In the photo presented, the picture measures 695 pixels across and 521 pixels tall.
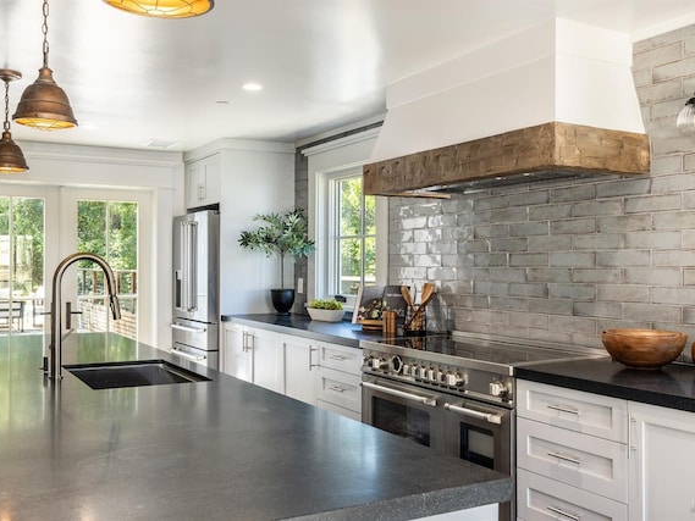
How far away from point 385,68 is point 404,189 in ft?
2.02

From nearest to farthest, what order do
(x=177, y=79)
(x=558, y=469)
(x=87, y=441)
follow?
1. (x=87, y=441)
2. (x=558, y=469)
3. (x=177, y=79)

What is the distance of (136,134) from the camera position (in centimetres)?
561

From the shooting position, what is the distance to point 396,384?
357 centimetres

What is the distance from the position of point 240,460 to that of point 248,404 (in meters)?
0.60

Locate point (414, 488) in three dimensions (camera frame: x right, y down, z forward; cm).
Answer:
(12, 39, 127)

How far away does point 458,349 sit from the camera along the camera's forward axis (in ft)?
11.3

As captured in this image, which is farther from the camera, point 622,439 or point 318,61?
point 318,61

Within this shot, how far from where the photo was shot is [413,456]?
146cm

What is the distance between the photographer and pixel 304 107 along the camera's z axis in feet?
15.3

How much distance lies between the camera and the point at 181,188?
6534mm

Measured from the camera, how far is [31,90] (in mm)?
2426

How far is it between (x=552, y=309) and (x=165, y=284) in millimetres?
3912

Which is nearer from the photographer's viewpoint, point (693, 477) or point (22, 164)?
point (693, 477)

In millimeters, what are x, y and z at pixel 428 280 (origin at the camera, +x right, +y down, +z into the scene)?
(477, 116, 4351)

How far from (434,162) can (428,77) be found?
479 mm

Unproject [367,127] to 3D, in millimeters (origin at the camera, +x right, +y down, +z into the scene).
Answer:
(132, -901, 4974)

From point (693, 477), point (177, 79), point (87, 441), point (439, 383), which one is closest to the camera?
point (87, 441)

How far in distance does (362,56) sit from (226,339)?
292 cm

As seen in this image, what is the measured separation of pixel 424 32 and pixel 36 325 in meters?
4.39

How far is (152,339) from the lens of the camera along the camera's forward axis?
21.2 feet

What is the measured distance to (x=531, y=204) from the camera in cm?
362

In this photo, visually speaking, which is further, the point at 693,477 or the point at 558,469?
the point at 558,469
